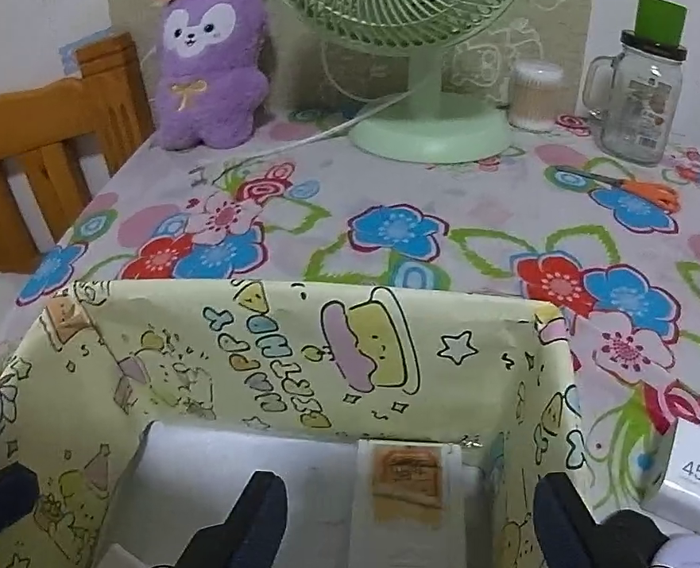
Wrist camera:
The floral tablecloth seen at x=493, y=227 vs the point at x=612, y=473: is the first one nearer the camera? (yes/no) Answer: No.
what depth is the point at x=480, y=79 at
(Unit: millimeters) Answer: 560
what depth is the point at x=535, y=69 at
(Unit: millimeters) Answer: 481
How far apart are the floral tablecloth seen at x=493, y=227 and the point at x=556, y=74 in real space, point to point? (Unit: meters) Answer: 0.252
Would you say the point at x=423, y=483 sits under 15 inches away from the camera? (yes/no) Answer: Yes.
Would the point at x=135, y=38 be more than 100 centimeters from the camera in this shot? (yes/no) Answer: No.
